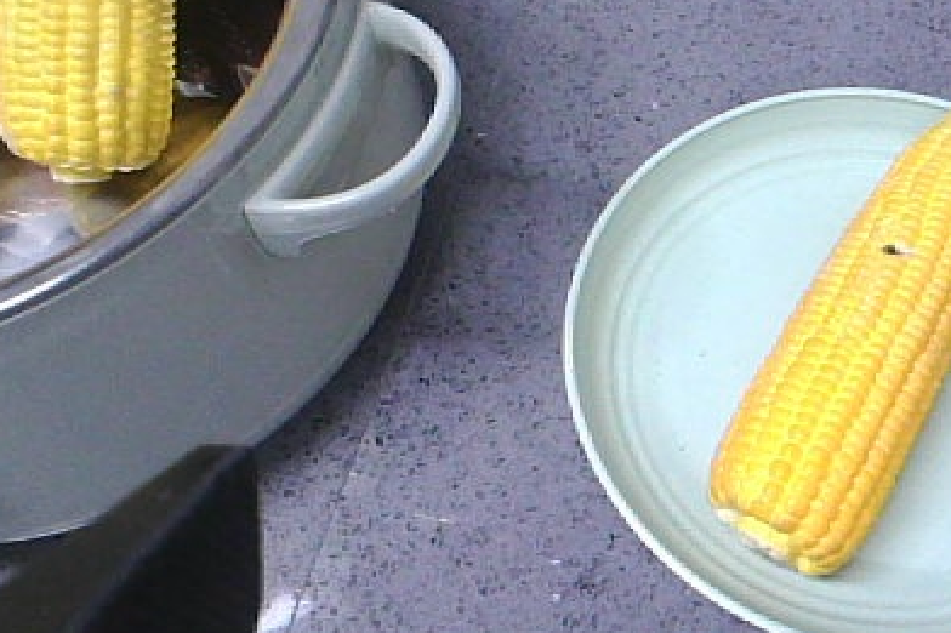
**Would a gripper nudging the brighter cob straight to the image's closest side edge push it left or right?**
right

**Which sideways error, right or left from the camera's view, does the brighter cob have when the gripper is the reference?**
right

